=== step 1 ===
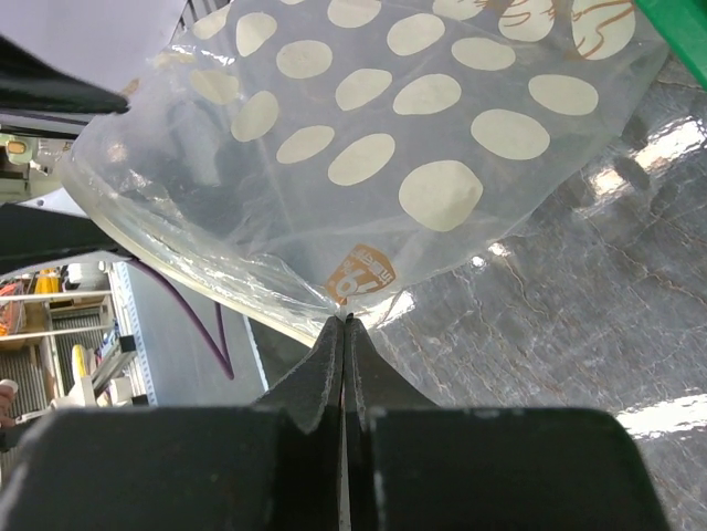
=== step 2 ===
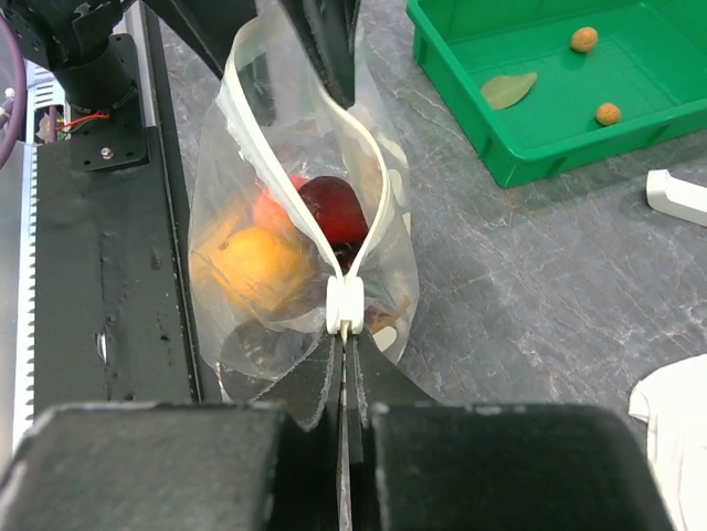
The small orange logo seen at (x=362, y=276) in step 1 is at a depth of 6.4 inches.
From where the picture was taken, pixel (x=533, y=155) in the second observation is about 14.5 inches away.
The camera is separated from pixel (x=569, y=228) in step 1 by 9.2 inches.
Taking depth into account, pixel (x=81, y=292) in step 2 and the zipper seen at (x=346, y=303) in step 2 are 13.0 inches apart.
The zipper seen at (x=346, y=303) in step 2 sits 4.8 inches from the camera.
